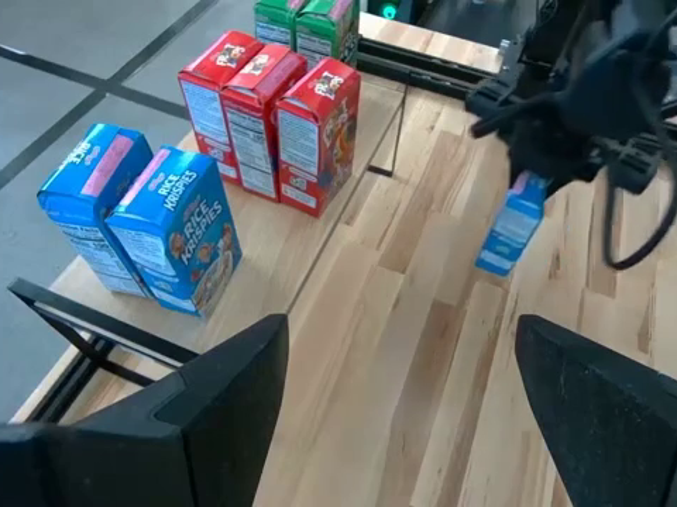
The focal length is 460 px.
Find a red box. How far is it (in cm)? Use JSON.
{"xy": [318, 106], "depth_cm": 35.0}
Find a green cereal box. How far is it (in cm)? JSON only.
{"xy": [327, 21], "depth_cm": 42.4}
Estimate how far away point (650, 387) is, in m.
0.07
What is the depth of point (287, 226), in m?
0.44
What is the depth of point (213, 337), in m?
0.37
